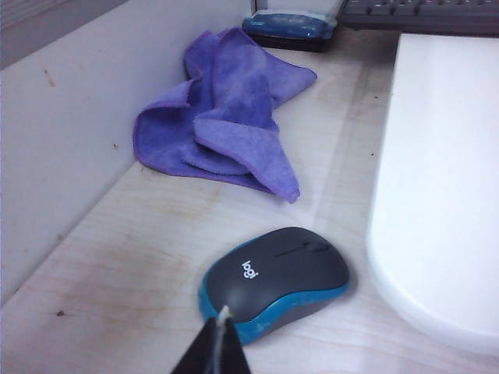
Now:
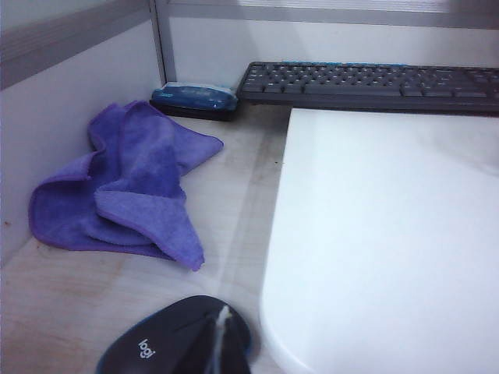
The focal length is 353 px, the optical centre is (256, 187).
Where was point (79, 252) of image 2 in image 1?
[178, 177]
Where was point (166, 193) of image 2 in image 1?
[260, 125]
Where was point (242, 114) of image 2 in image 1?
[336, 45]
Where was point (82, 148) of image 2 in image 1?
[179, 76]
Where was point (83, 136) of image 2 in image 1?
[179, 65]
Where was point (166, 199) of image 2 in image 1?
[261, 130]
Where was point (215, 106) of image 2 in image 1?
[309, 35]
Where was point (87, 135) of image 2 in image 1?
[183, 64]
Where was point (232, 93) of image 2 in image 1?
[328, 20]
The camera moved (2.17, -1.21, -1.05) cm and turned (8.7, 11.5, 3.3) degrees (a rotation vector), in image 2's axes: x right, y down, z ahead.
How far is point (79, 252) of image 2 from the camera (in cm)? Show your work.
Match in image 1: (178, 177)
Lens distortion: small
With the camera's turn undone = (178, 177) rotated by (-8.7, -11.5, -3.3) degrees = (99, 239)
Shift in x = 99 - 79 = 20 px
Pixels from centre = 99 - 256 = -157 px
Depth = (focal length × move right - pixels from centre × move ahead) / shift = (353 × 2.17 - (-157) × (-1.05)) / 20 = (766.01 - 164.85) / 20 = 601.16 / 20 = 30.1 cm
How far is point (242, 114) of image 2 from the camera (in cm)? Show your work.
Match in image 1: (336, 45)
Lens distortion: small
With the camera's turn undone = (336, 45) rotated by (-8.7, -11.5, -3.3) degrees = (256, 105)
Shift in x = 256 - 242 = 14 px
Pixels from centre = 256 - 256 = 0 px
Depth = (focal length × move right - pixels from centre × move ahead) / shift = (353 × 2.17 - 0 × (-1.05)) / 14 = (766.01 - 0) / 14 = 766.01 / 14 = 54.7 cm
